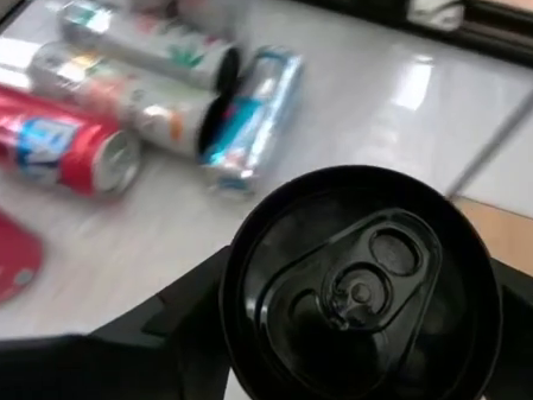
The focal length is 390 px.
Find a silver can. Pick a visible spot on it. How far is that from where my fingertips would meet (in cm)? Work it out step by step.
Where the fingertips would meet: at (347, 270), depth ≈ 10.9 cm
Silver can: at (163, 109), depth ≈ 30.0 cm
Ahead = object depth - fingertip depth = 30.0 - 10.9 = 19.1 cm
Right of the fingertips ≈ -12.4 cm
Down from the fingertips ≈ -9.3 cm
Total distance = √(ahead² + right² + down²) = √(19.1² + (-12.4)² + (-9.3)²) = 24.6 cm
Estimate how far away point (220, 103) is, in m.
0.321
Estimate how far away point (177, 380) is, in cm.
6.1
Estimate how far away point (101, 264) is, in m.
0.301
